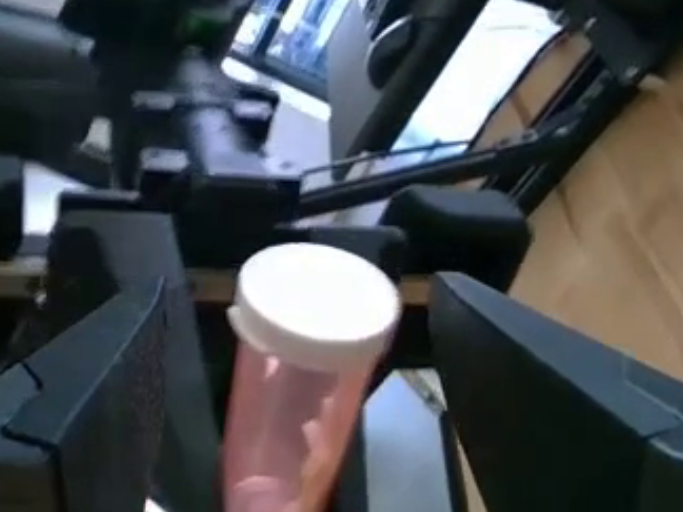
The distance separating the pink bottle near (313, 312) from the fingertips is 0.004 m.
